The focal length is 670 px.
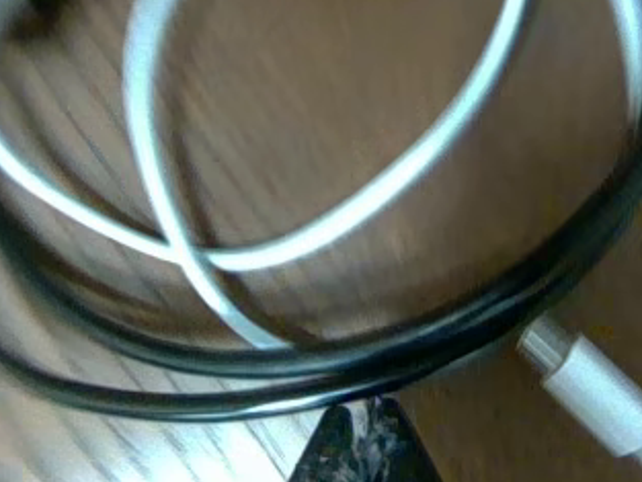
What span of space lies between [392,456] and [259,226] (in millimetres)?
45

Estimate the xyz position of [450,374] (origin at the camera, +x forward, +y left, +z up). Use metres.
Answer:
(0.102, -0.020, -0.020)

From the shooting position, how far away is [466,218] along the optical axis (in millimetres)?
101

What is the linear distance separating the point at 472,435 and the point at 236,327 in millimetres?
40

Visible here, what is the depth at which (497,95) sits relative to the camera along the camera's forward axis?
10.1 centimetres

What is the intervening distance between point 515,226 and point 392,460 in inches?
1.69

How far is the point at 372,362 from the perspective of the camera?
3.95 inches

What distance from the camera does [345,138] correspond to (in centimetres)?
10.4

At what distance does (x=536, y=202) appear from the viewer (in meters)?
0.100

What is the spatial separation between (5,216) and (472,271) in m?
0.079

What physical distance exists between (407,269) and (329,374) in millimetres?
20

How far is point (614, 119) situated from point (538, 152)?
0.040ft

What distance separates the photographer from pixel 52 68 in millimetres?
113

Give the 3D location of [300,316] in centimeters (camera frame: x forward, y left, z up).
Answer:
(10.6, 0.3, -1.2)

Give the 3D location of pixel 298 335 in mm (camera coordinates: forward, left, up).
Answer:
(106, 3, -15)

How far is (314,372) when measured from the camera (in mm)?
102

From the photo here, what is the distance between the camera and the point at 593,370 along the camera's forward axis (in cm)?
9.8

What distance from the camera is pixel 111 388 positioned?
11.1 cm
